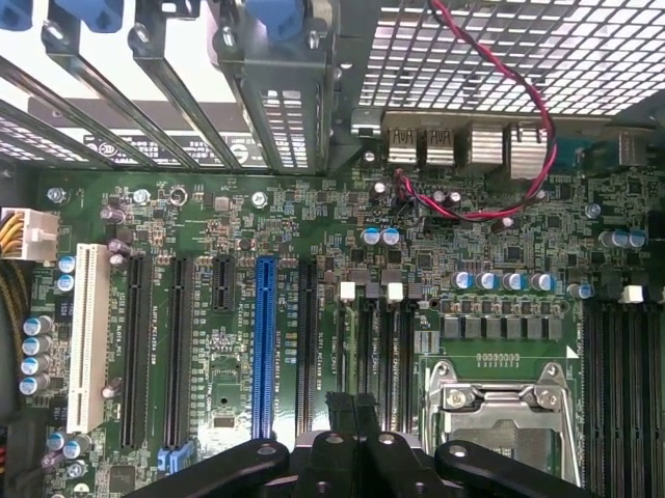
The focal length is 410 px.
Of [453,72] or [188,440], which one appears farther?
[188,440]

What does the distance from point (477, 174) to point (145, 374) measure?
0.192m

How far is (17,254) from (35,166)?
0.166ft

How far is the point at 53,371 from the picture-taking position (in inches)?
7.75

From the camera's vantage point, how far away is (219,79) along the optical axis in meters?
0.110

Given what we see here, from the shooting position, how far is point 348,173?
0.685 ft

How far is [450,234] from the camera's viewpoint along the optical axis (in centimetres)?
20.9

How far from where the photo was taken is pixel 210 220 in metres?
0.205

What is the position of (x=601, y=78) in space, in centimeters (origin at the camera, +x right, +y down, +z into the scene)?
(9.6, -6.2, 14.3)

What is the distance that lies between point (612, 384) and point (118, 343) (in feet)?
0.811

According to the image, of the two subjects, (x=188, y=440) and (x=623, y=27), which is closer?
(x=623, y=27)

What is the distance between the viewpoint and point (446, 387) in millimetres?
200

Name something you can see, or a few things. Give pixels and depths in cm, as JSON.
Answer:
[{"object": "CPU socket", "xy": [499, 405], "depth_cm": 19.8}]

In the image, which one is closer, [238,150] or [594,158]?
[238,150]

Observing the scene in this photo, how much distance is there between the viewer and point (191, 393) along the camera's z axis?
200mm

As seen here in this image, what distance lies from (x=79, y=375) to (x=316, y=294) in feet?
0.377

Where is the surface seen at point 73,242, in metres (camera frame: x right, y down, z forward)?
(-0.129, -0.006, 0.202)

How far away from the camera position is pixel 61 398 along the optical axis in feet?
0.641
